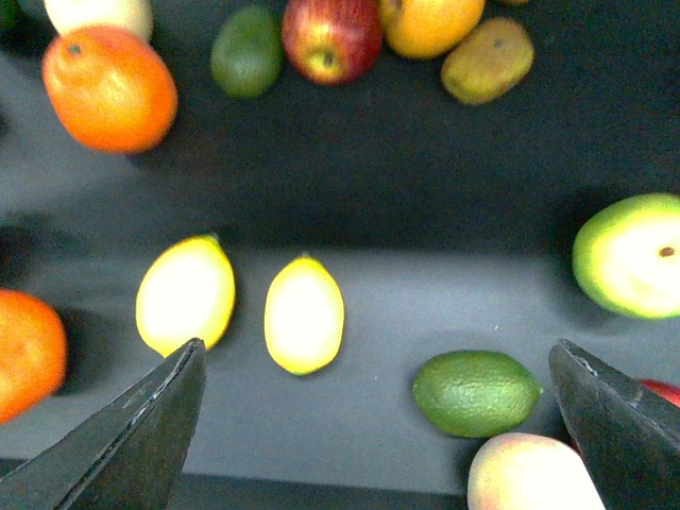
**How much more forward travel do the fingers need to be level with the pale apple located at x=627, y=249?**
163 millimeters

**quick check: the pale apple located at x=627, y=249 left or right of the tool tip**
right

